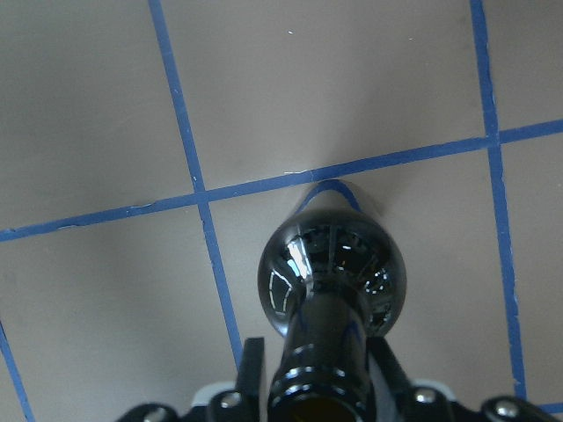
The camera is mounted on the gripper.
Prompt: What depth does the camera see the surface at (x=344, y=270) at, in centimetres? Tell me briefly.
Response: From the lens, the surface at (x=344, y=270) is about 18.4 cm away.

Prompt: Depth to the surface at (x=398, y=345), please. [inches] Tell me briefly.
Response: The camera sees the surface at (x=398, y=345) at a depth of 14.1 in.

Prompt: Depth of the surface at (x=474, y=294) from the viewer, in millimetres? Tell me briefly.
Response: The camera is separated from the surface at (x=474, y=294) by 340 mm.

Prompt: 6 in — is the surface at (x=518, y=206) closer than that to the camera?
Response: nope

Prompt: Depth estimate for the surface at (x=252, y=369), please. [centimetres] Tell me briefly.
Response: The camera sees the surface at (x=252, y=369) at a depth of 13.2 cm.

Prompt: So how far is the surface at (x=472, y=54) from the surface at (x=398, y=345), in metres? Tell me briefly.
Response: From the surface at (x=472, y=54) to the surface at (x=398, y=345) it is 0.246 m.

